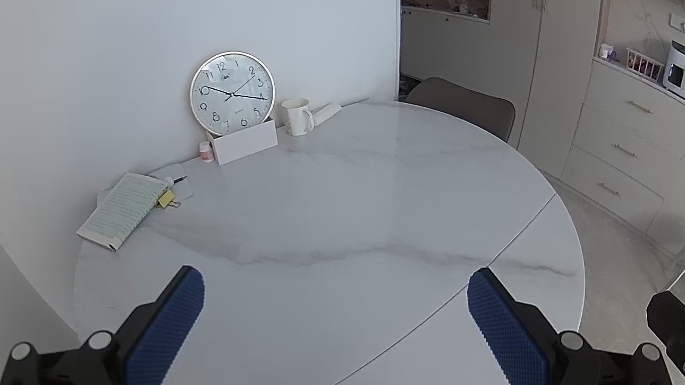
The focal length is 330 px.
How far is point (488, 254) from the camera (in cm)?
59.0
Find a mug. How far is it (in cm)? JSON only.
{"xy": [296, 117], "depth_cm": 97.6}
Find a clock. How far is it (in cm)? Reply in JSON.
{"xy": [233, 93], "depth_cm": 89.2}
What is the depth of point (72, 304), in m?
0.826
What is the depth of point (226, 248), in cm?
63.8
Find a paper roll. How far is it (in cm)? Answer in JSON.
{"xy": [326, 113], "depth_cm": 110.5}
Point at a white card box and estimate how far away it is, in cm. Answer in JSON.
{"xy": [246, 148], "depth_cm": 92.0}
